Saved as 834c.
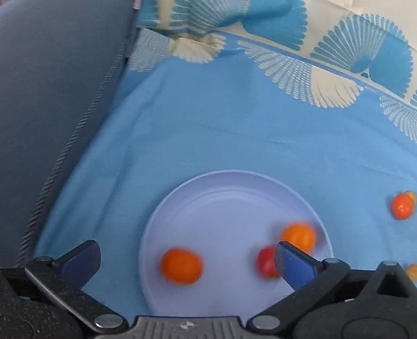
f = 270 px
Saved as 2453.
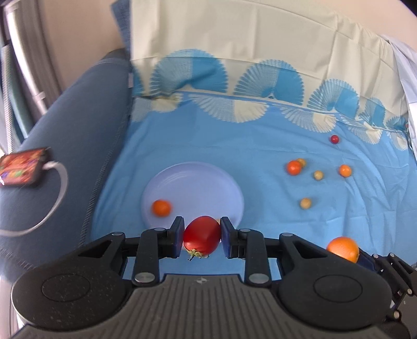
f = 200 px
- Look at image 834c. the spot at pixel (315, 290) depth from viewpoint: 7.4 centimetres
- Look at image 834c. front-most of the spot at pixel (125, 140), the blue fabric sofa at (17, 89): the blue fabric sofa at (17, 89)
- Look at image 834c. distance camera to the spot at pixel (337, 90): 45.4 centimetres
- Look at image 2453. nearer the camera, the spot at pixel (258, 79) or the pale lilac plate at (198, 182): the pale lilac plate at (198, 182)
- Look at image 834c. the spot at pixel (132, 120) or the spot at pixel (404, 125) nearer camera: the spot at pixel (132, 120)
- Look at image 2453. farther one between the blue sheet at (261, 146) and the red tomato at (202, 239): the blue sheet
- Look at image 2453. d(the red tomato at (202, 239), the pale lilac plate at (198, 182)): 28.4 centimetres
